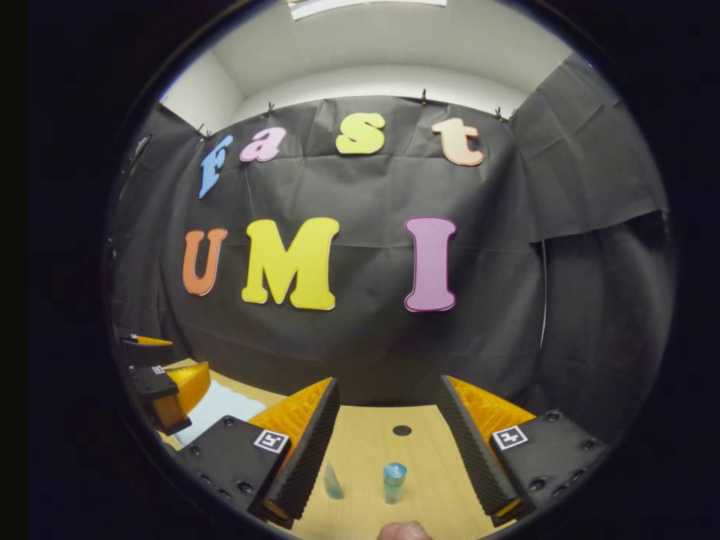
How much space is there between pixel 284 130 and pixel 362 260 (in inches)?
31.08

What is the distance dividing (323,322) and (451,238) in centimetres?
52.3

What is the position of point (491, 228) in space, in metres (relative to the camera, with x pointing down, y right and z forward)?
(-0.182, 0.467, 0.788)

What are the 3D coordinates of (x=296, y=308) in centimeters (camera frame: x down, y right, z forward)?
(14.4, -21.7, 81.2)

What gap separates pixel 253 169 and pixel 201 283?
581 millimetres

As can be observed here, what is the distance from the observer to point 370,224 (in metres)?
0.802

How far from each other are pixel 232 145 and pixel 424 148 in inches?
35.93

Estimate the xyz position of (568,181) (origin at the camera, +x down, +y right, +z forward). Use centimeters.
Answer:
(-40.6, 75.2, 61.1)

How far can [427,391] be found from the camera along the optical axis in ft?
2.441

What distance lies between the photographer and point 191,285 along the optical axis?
0.905 m

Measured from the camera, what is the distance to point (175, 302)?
920 millimetres

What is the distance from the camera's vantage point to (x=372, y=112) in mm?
885

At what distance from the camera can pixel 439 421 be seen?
625mm

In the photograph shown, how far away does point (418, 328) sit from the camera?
0.758 meters

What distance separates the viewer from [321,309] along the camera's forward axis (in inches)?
31.48

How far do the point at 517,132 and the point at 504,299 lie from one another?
94.0 cm

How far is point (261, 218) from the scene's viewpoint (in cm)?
87.1

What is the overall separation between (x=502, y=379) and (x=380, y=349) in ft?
1.626
